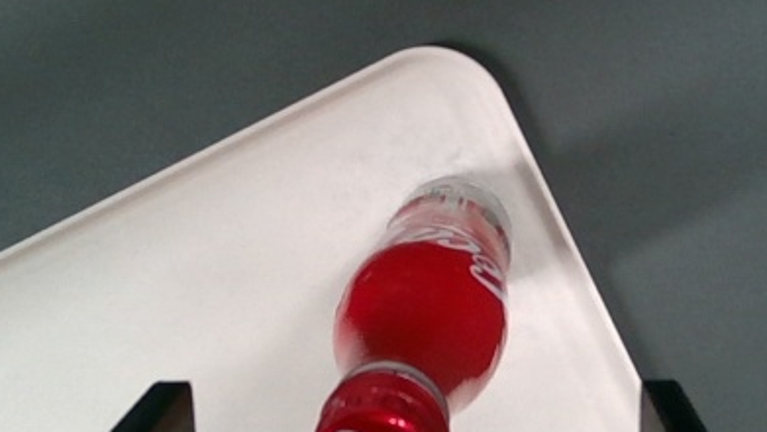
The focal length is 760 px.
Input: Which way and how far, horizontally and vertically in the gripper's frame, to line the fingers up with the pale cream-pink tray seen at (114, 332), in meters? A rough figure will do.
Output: Left: 0.15 m, down: 0.06 m.
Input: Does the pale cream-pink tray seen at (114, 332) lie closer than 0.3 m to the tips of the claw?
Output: Yes.
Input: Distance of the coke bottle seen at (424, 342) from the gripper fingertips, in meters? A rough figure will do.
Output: 0.04 m.
